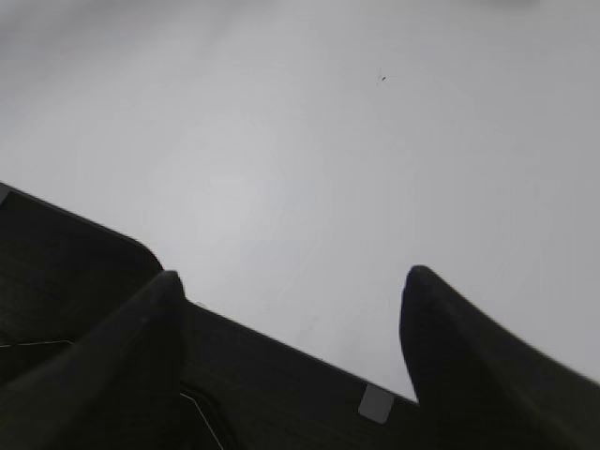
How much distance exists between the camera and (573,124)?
1.254 ft

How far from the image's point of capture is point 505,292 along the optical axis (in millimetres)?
324

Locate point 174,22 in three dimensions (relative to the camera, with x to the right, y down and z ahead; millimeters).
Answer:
(-110, -161, 403)

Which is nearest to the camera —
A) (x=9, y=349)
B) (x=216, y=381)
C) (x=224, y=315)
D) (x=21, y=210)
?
(x=224, y=315)

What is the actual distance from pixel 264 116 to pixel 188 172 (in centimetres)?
7.6

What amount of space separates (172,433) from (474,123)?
2.487 feet

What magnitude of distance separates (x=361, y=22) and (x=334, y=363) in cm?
29.1

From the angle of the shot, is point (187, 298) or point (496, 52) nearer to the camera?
point (187, 298)

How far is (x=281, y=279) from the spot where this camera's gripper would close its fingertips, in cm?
20.0

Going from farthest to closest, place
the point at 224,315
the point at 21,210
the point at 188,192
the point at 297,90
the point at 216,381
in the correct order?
the point at 21,210 > the point at 216,381 > the point at 297,90 > the point at 188,192 > the point at 224,315

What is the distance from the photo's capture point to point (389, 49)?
403mm

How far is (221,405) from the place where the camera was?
94.8 centimetres

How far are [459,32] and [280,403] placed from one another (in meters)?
0.799

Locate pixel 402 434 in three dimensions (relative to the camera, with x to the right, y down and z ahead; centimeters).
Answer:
(20.4, 46.0, 94.0)

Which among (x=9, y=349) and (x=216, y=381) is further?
(x=216, y=381)

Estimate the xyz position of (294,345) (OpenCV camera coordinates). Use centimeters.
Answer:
(-0.5, 9.1, 30.4)

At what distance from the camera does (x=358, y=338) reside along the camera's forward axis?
0.307 m

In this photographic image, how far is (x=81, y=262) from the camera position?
1.029 meters

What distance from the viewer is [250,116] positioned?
1.212 feet

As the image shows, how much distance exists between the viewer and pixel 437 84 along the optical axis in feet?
1.282

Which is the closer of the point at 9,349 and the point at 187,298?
the point at 187,298

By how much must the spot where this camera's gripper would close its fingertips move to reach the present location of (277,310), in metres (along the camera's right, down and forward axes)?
(-0.015, 0.044, 0.190)

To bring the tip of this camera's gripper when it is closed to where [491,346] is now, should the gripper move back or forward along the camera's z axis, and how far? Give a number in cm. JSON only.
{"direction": "back", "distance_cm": 3.8}

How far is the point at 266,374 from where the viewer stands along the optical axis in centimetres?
97.1

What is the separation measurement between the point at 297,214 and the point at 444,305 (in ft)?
0.800

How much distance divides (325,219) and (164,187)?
0.400 ft

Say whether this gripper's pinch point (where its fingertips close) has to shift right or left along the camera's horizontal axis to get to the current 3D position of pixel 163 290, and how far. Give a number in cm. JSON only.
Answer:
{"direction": "left", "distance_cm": 3.0}
